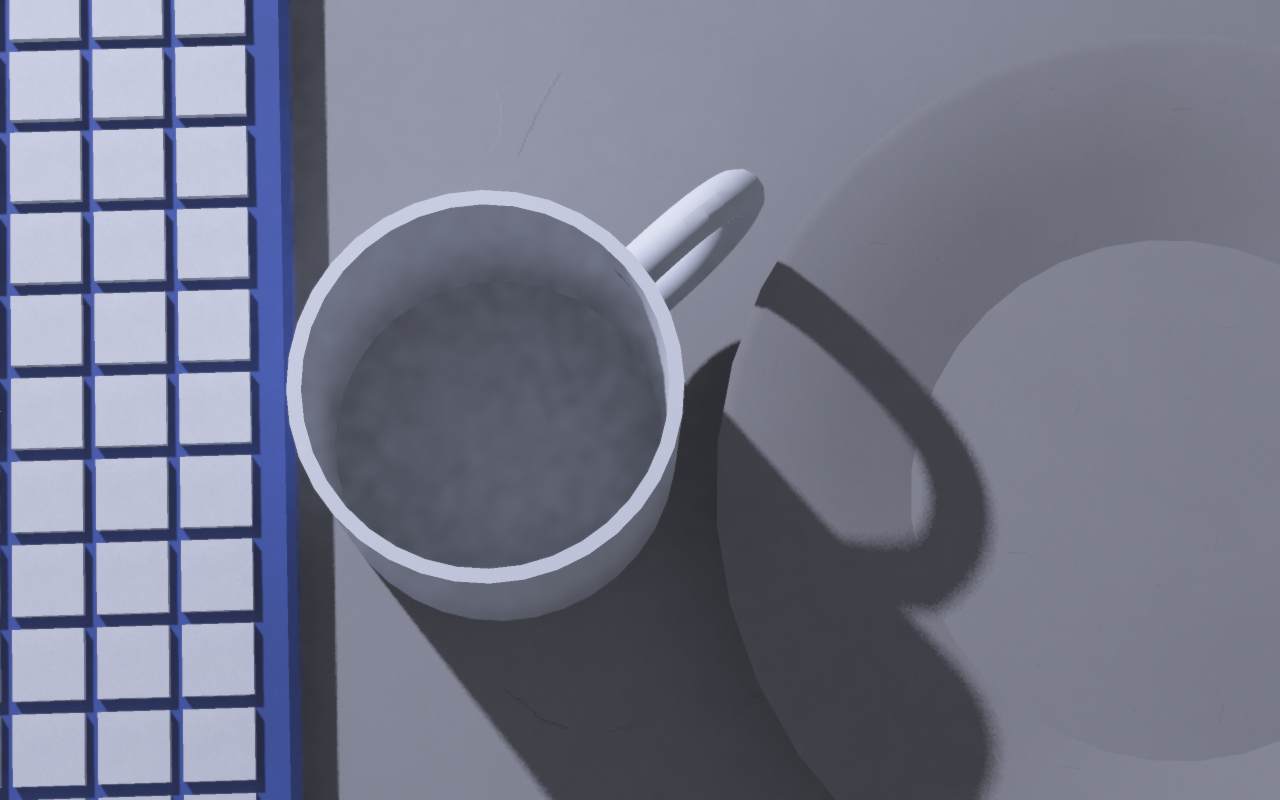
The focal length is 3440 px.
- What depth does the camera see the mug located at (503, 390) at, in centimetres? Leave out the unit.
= 79.2
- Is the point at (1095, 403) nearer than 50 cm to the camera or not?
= no
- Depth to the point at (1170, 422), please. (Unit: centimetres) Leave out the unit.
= 79.2
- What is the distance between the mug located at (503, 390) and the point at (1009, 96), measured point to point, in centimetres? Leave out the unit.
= 13.4
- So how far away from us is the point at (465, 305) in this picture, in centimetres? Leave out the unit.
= 79.5
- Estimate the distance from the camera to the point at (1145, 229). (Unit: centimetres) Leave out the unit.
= 79.8
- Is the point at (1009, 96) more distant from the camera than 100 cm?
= no
